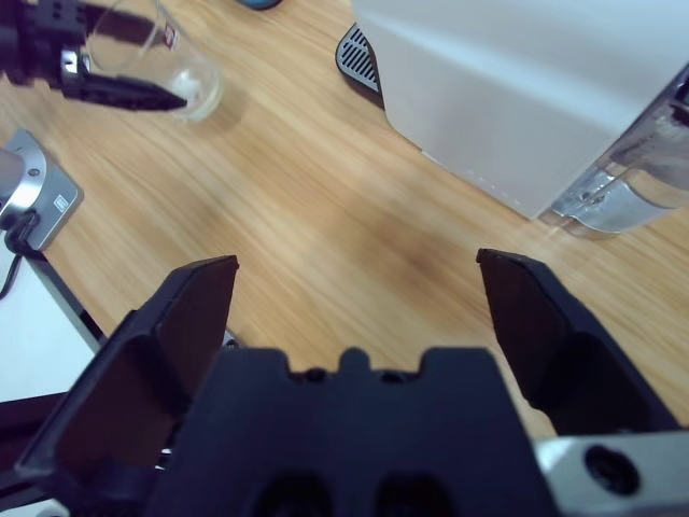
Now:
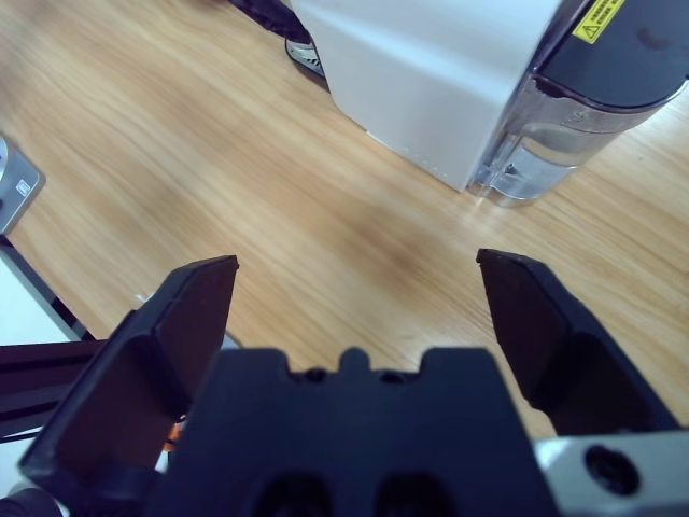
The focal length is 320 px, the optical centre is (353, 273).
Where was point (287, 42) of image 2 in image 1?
[338, 55]
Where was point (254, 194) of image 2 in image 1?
[297, 217]
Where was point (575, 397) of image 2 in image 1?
on the gripper
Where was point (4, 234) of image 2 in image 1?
[40, 249]
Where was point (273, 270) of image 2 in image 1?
[316, 300]
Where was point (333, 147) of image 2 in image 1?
[383, 167]
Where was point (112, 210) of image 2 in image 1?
[150, 229]
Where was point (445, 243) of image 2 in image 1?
hidden
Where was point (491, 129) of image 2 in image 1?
[594, 158]
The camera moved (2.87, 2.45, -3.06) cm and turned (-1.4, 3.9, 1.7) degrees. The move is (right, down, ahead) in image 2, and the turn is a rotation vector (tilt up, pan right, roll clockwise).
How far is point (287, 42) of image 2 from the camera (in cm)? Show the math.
Match in image 1: (338, 55)
Lens distortion: small
Without the rotation = (338, 55) rotated by (1.4, -3.9, -1.7) degrees = (309, 43)
Parallax in x = 309 - 287 = 22 px
Pixels from centre = 309 - 353 = -44 px
Depth = (focal length * move right - pixels from centre * move ahead) / parallax = (320 * 2.87 - (-44) * (-3.06)) / 22 = (918.4 - 134.64) / 22 = 783.76 / 22 = 35.6 cm
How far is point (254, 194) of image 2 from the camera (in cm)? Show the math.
Match in image 1: (297, 217)
Lens distortion: small
Without the rotation = (297, 217) rotated by (1.4, -3.9, -1.7) degrees = (272, 210)
Parallax in x = 272 - 254 = 18 px
Pixels from centre = 272 - 353 = -81 px
Depth = (focal length * move right - pixels from centre * move ahead) / parallax = (320 * 2.87 - (-81) * (-3.06)) / 18 = (918.4 - 247.86) / 18 = 670.54 / 18 = 37.3 cm
